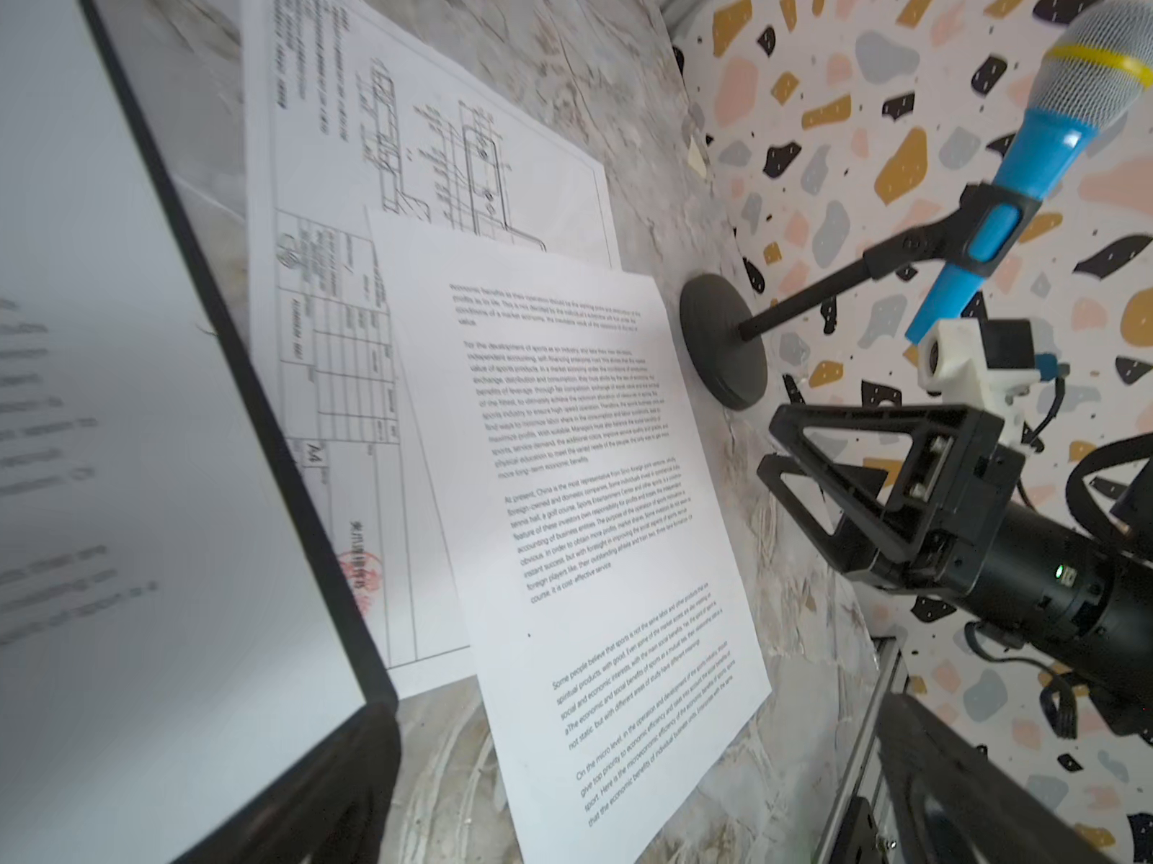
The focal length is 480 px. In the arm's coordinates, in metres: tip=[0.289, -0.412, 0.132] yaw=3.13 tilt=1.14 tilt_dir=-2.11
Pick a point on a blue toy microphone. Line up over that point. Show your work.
Blue toy microphone: at (1102, 61)
Where the gripper would land: (386, 721)
Error right in the image ≈ 0.184 m
Error up in the image ≈ 0.272 m
Image right, in the arm's axes = (cos(yaw), sin(yaw)) = (cos(3.13), sin(3.13)) = (-1.000, 0.012)
Image up, in the arm's axes = (-sin(yaw), cos(yaw)) = (-0.012, -1.000)
Move = error right · image right + error up · image up = 0.184 · (-1.000, 0.012) + 0.272 · (-0.012, -1.000) = (-0.187, -0.270) m
New position = tip + move = (0.289, -0.412) + (-0.187, -0.270) = (0.102, -0.682) m
Length of the move = √((-0.187)² + (-0.270)²) = 0.328 m
Lined up before moving (within 0.02 m)? 0.328 ≥ 0.02, so no
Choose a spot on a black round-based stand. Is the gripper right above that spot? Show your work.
Black round-based stand: at (732, 367)
Where the gripper would land: (386, 721)
Error right in the image ≈ 0.216 m
Error up in the image ≈ 0.232 m
Image right, in the arm's axes = (cos(yaw), sin(yaw)) = (cos(3.13), sin(3.13)) = (-1.000, 0.012)
Image up, in the arm's axes = (-sin(yaw), cos(yaw)) = (-0.012, -1.000)
Move = error right · image right + error up · image up = 0.216 · (-1.000, 0.012) + 0.232 · (-0.012, -1.000) = (-0.219, -0.229) m
New position = tip + move = (0.289, -0.412) + (-0.219, -0.229) = (0.070, -0.641) m
Length of the move = √((-0.219)² + (-0.229)²) = 0.317 m
Lined up (within 0.02 m)? 0.317 ≥ 0.02, so no
